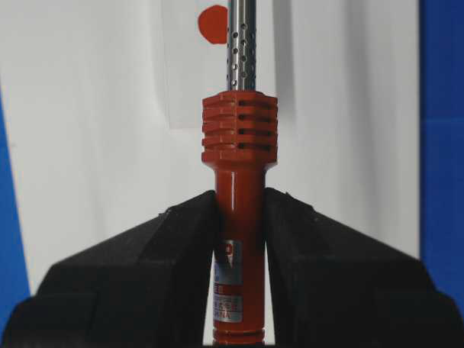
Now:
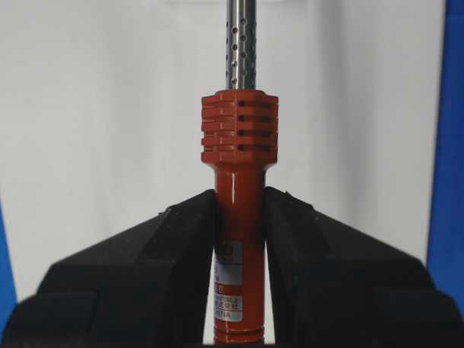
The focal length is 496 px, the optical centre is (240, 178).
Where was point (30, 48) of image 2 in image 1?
[60, 162]
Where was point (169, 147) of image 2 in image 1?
hidden
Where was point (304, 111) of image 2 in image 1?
hidden
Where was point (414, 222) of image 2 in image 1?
hidden
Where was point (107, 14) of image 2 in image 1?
[126, 132]
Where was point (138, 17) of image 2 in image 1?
[152, 133]
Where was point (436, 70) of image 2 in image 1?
[419, 167]
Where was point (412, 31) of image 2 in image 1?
[394, 135]
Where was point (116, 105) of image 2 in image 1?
[134, 208]
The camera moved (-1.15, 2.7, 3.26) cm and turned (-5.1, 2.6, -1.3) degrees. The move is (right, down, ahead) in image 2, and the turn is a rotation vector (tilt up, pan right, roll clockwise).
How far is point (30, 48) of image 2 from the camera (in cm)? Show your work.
Same point in image 1: (60, 162)
Lens distortion: small
Corrected for the turn = (60, 162) rotated by (5.1, -2.6, 1.3) degrees = (34, 112)
Shift in y = 112 - 48 = 64 px
Pixels from centre = 112 - 178 = -66 px
Depth = (focal length * move down - pixels from centre * move ahead) / shift = (496 * 2.7 - (-66) * 3.26) / 64 = (1339.2 - (-215.16)) / 64 = 1554.36 / 64 = 24.3 cm
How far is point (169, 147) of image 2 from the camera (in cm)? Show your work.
Same point in image 1: hidden, so can't triangulate
Estimated depth: about 25.7 cm
